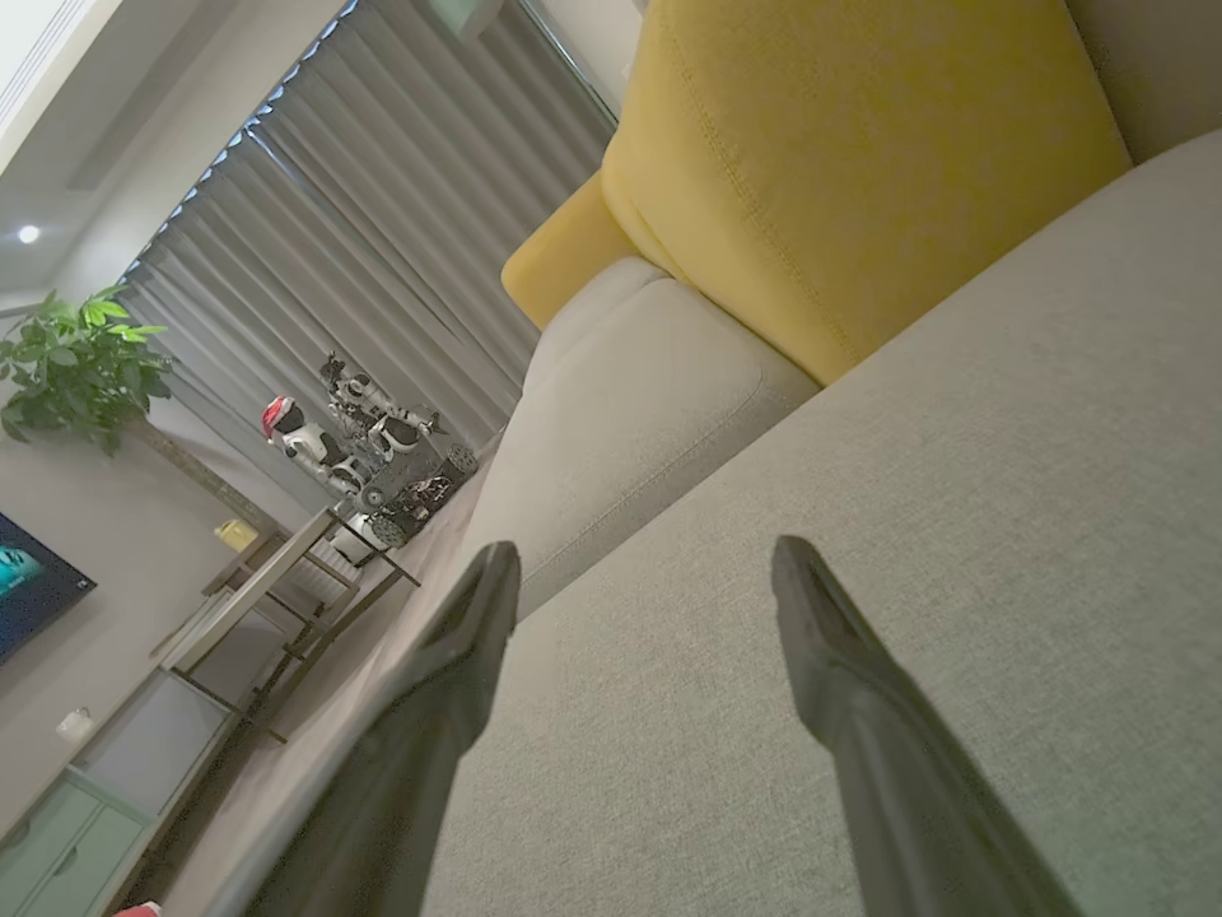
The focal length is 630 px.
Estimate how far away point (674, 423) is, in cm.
69.3
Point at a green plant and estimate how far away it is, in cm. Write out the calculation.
Pixel: (79, 361)
Edge pixels: (74, 306), (86, 437)
Size in the image = sqrt((86 - 74)^2 + (437 - 306)^2) = 132 px
Real size ≈ 63.5 cm
Distance = focal length * real size / size in the image = 630 * 63.5 / 132 = 303.1 cm
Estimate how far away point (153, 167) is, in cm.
326.4
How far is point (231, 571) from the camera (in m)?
2.88
